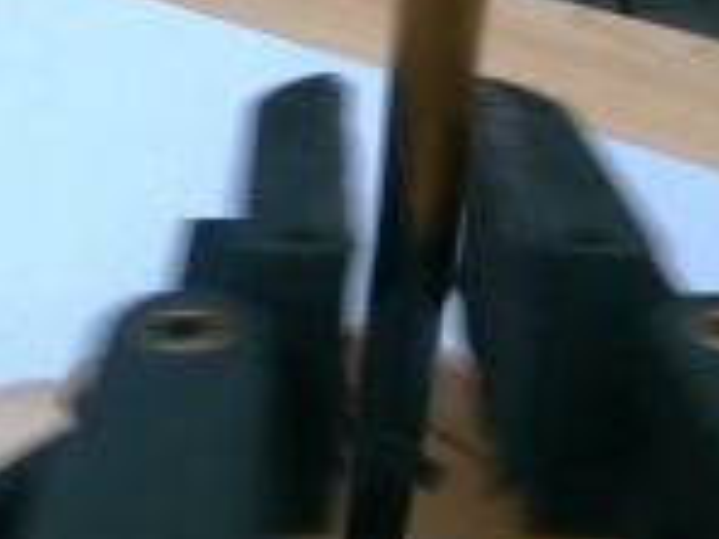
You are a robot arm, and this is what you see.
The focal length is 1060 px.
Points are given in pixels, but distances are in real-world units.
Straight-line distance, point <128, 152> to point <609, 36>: 0.18 m.
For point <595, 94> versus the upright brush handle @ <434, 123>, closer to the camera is the upright brush handle @ <434, 123>.
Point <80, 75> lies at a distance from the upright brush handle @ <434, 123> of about 0.27 m.
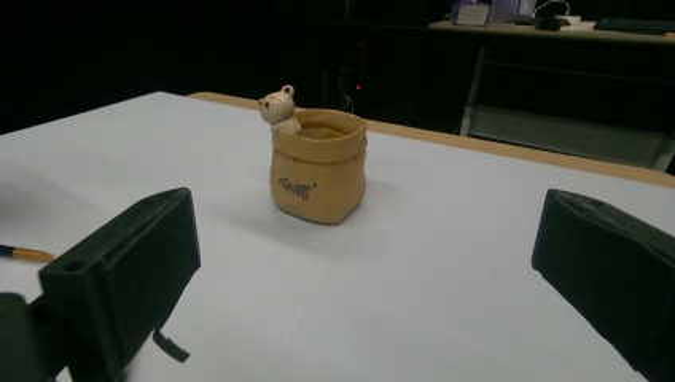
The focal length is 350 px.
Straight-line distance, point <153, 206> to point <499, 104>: 1.73 m.
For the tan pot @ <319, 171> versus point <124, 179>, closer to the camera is the tan pot @ <319, 171>.
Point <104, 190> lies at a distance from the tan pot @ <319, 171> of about 0.23 m.
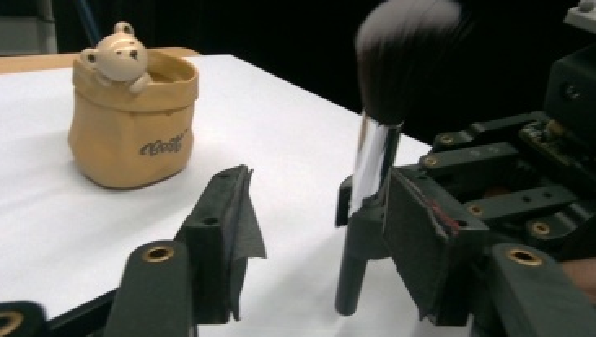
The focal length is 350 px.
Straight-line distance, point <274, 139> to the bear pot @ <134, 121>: 0.17 m.
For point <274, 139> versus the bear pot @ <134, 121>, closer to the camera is the bear pot @ <134, 121>.
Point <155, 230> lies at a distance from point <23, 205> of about 0.08 m.
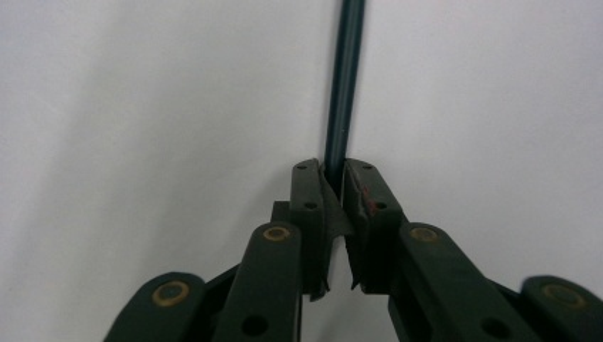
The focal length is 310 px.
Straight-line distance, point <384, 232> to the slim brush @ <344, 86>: 0.05 m.
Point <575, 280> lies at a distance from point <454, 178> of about 0.06 m.
